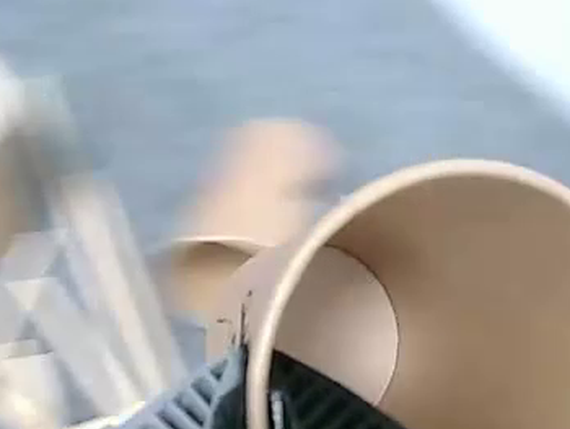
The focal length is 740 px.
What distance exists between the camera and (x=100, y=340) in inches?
13.60

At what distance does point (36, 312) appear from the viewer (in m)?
0.340

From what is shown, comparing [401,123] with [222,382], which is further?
[401,123]

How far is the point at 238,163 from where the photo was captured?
0.422 metres

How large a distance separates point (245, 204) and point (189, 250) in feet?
0.154

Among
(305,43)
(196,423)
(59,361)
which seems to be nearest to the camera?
(196,423)

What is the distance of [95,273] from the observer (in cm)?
36.0

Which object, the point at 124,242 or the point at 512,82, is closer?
the point at 124,242

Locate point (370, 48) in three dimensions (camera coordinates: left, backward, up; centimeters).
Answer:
(-5.6, -49.2, 10.8)

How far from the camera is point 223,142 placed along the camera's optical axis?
1.395 feet

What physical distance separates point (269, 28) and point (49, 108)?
0.491 ft

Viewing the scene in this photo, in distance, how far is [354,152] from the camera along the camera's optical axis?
457mm

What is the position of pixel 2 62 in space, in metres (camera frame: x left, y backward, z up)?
(0.146, -0.398, 0.077)

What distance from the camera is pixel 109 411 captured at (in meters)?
0.332

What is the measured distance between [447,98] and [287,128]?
122 mm

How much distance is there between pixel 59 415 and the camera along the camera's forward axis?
12.69 inches

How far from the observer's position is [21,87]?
39.4cm

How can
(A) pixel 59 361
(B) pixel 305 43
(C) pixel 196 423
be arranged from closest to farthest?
1. (C) pixel 196 423
2. (A) pixel 59 361
3. (B) pixel 305 43

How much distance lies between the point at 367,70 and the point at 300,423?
39.9 centimetres

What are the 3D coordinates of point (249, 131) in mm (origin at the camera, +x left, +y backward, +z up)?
(20, -435, 48)

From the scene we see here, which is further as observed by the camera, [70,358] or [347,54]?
[347,54]

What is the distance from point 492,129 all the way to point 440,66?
5.5cm

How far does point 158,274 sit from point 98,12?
16.1 centimetres
